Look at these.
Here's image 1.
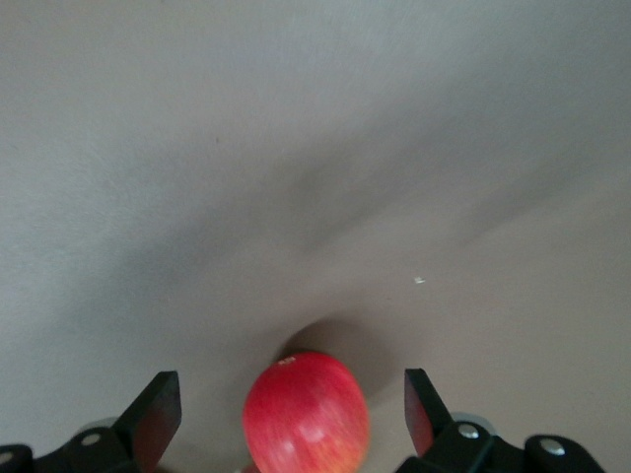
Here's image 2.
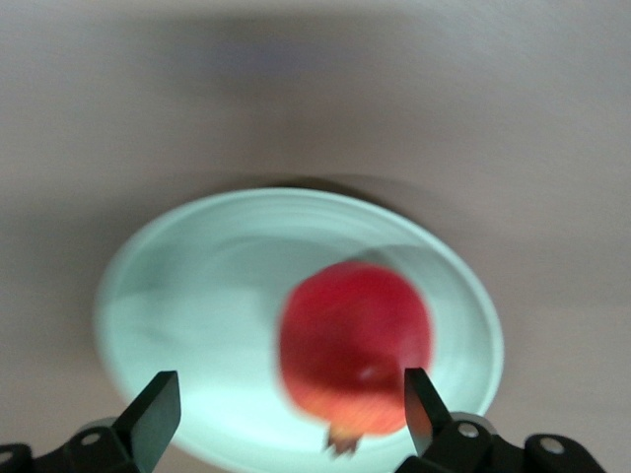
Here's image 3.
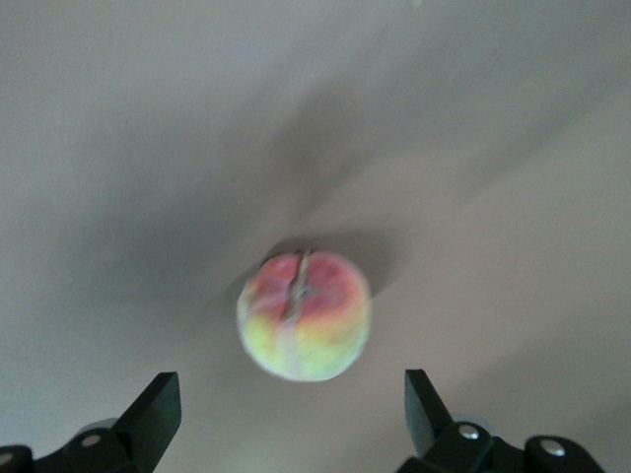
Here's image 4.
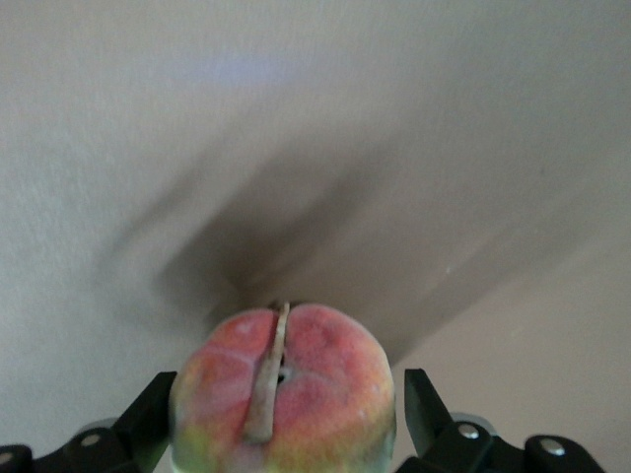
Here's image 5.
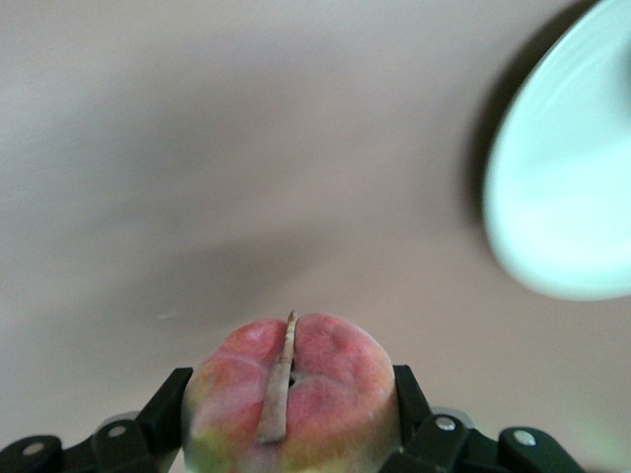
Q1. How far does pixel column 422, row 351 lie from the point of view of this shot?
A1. 35.1 cm

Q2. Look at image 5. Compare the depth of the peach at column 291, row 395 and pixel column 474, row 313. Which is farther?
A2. pixel column 474, row 313

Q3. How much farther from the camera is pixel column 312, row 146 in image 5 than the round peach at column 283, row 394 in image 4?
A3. 13.4 cm

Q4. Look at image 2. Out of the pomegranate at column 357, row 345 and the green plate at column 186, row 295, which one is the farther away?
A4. the green plate

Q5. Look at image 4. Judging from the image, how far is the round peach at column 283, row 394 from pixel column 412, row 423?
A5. 5.1 cm

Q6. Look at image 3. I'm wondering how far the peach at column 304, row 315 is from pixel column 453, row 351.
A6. 17.0 cm

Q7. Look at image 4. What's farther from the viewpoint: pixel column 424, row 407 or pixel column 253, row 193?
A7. pixel column 253, row 193

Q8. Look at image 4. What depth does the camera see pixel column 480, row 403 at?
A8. 20.4 cm

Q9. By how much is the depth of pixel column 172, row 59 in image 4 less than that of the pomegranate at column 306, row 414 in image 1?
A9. 9.9 cm

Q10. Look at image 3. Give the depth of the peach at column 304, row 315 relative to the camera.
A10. 21.4 cm

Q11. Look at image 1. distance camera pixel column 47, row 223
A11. 22.9 cm

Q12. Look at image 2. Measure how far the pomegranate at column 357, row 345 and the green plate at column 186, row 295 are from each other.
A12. 12.2 cm

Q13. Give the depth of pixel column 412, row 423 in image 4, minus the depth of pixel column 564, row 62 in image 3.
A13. -7.7 cm

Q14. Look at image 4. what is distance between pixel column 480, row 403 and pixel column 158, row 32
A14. 22.4 cm

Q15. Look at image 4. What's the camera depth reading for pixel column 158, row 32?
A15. 11.9 cm

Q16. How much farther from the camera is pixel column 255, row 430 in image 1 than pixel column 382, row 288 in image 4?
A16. 5.8 cm

